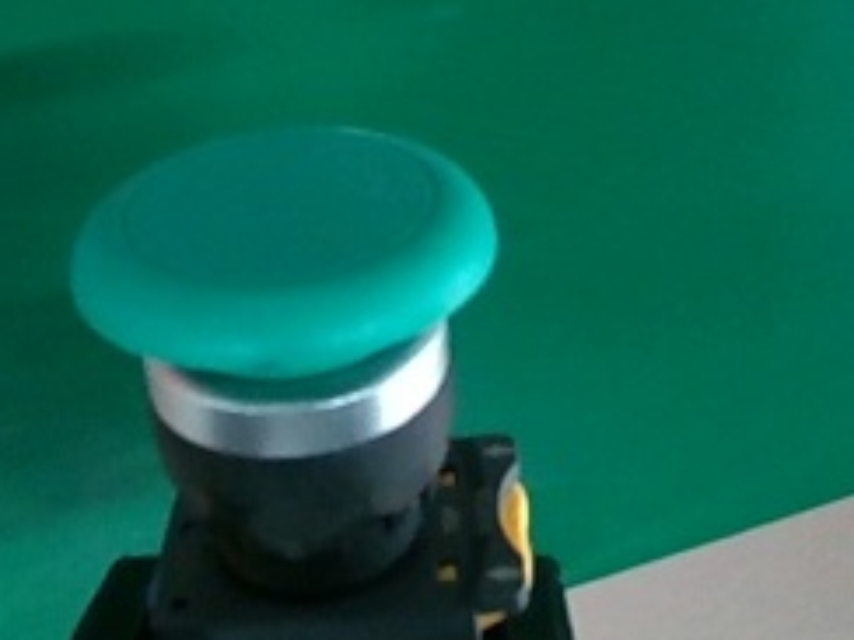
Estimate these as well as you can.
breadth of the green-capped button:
37 mm.
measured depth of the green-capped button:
120 mm.
